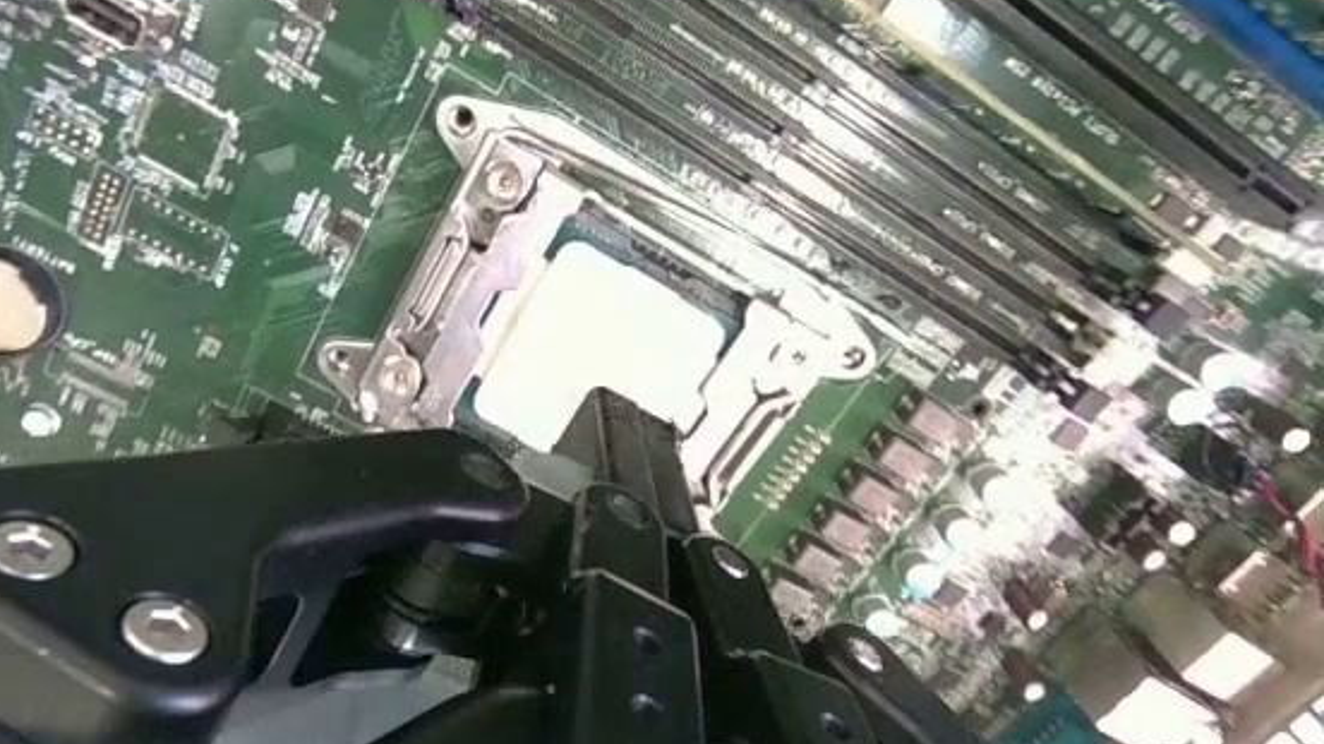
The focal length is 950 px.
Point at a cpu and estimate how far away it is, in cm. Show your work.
Pixel: (596, 339)
Edge pixels: (499, 314), (697, 413)
Span in the image = sqrt((697 - 499)**2 + (413 - 314)**2) = 221 px
Actual span ~ 4.7 cm
Distance = focal length * actual span / span in the image = 950 * 4.7 / 221 = 20.2 cm
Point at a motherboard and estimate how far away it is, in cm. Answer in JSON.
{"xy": [173, 142], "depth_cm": 18.6}
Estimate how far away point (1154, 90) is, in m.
0.172
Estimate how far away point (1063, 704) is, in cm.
24.6
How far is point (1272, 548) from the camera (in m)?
0.210
